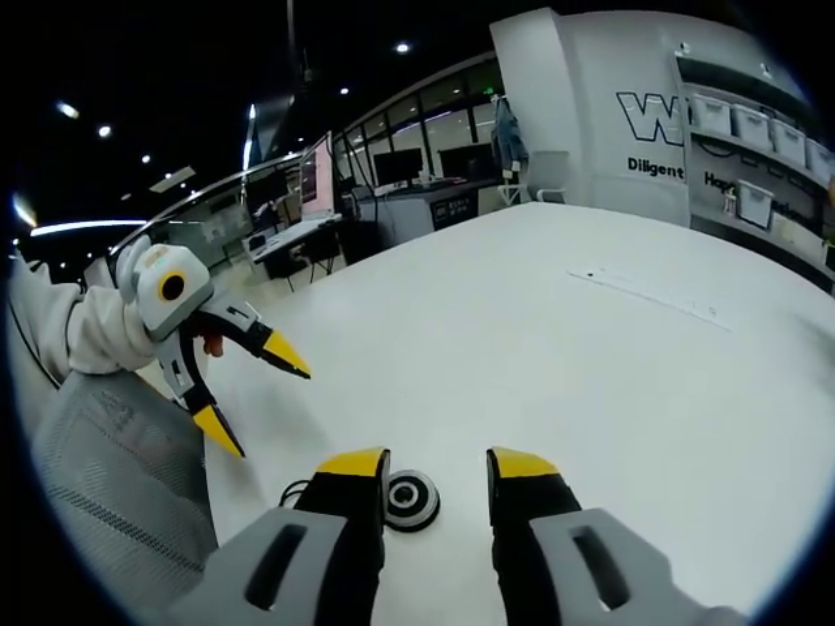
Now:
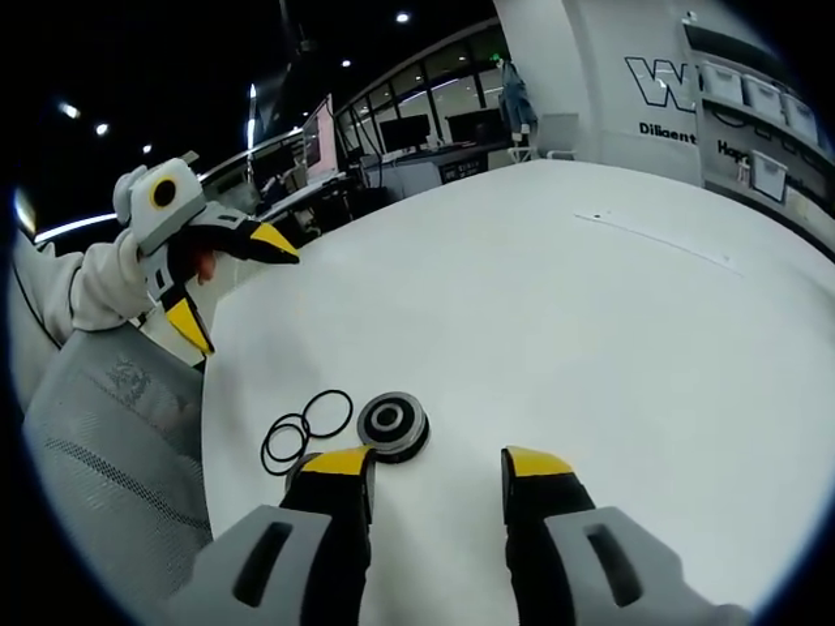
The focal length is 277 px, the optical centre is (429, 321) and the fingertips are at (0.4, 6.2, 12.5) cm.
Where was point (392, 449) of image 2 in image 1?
[407, 523]
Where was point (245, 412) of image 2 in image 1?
[253, 468]
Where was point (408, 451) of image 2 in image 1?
[422, 524]
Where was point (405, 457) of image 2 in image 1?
[419, 527]
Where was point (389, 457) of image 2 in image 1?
[405, 528]
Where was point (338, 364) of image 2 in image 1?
[341, 423]
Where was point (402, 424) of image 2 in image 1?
[417, 503]
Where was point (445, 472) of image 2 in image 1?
[454, 539]
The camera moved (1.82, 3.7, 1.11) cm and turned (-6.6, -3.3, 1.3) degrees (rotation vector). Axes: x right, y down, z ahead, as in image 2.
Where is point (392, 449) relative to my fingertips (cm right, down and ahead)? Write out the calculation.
Match in image 1: (407, 523)
Lens distortion: significant, but it mostly cancels in the depth
Without the rotation = (407, 523) rotated by (6.6, 3.3, -1.3) degrees = (428, 478)
Shift in x = 428 − 392 = 36 px
Pixels from centre = 428 − 429 = -1 px
Depth = (focal length × move right − pixels from centre × move ahead) / shift = (277 × 1.82 − (-1) × 1.11) / 36 = (504.14 − (-1.11)) / 36 = 505.25 / 36 = 14.0 cm
Right of the camera ≈ -2.0 cm
Down from the camera ≈ 7.1 cm
Offset = (right, down, depth) − fingertips = (-2.0, 7.1, 14.0) − (0.4, 6.2, 12.5) = (-2.4, 0.9, 1.5) cm
Would the fingertips close on that exact spot? maybe
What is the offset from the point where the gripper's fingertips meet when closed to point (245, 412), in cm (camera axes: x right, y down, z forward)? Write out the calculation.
Match in image 1: (253, 468)
Lens distortion: too large to triangulate
Depth by eye ≈ 20.5 cm
Right of the camera ≈ -17.0 cm
Down from the camera ≈ 8.5 cm
Offset = (right, down, depth) − fingertips = (-17.0, 8.5, 20.5) − (0.4, 6.2, 12.5) = (-17.4, 2.3, 8.0) cm
Would the fingertips close on that exact spot? no
